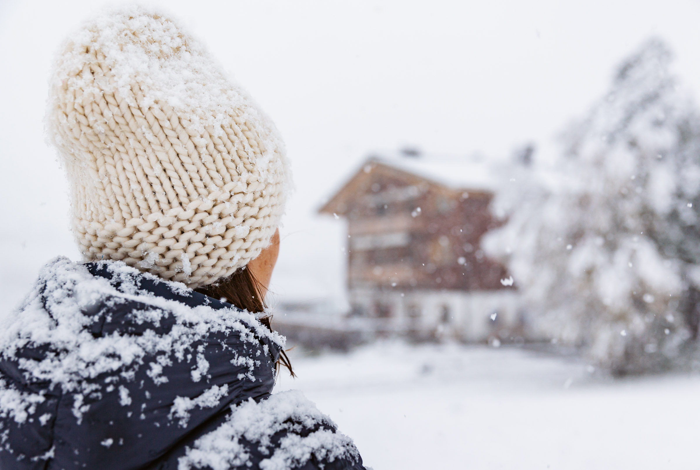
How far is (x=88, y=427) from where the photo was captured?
69 centimetres

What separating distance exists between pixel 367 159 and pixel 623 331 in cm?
1252

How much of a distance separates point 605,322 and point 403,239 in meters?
9.99

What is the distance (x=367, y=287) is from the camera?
19.7 m

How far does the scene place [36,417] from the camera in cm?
71

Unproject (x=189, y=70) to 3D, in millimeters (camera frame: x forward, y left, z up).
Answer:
(982, 381, 392)

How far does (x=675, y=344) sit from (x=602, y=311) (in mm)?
2240

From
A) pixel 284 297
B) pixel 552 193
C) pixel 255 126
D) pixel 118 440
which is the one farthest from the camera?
pixel 552 193

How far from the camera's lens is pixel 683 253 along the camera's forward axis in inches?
402

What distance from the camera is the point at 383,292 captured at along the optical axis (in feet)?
63.7

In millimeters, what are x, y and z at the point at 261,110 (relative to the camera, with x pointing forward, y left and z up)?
(1115, 240, 335)

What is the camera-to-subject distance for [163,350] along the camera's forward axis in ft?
2.48

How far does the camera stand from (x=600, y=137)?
9.93 m

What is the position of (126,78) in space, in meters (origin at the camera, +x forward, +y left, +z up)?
(0.84, 0.46, 0.32)

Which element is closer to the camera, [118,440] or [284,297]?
[118,440]

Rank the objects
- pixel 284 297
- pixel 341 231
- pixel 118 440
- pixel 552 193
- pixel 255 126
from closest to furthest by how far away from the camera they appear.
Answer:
pixel 118 440 < pixel 255 126 < pixel 284 297 < pixel 552 193 < pixel 341 231

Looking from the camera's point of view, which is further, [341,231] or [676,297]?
[341,231]

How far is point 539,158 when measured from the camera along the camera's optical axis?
1500 centimetres

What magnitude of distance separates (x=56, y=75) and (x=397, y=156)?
68.3 feet

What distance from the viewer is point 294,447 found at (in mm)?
808

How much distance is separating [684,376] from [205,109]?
1341cm

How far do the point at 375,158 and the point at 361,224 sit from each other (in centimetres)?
321

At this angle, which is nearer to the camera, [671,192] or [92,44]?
[92,44]
